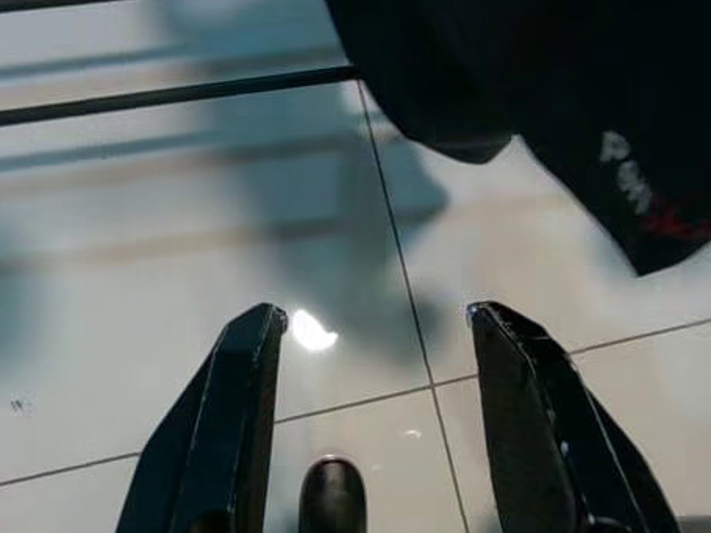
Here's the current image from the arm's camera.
- Is the distance from the camera to the spot at pixel (11, 75) smaller than the distance from the camera to the spot at pixel (183, 525)? (yes/no)
= No
- depth of the spot at pixel (361, 314)
Answer in mm. No need to be exact. Digits only.
= 732
- How far is the spot at pixel (355, 441) from where the picture was taken (mm)? No need to be exact. Digits only.
= 704
- How far off is the spot at pixel (436, 457) from whoever took this picture (mm)? No need to be exact. Digits only.
= 707
- How far is the spot at pixel (171, 197) from me, looking through this camera (mm)? No need to be exact. Digits only.
= 753
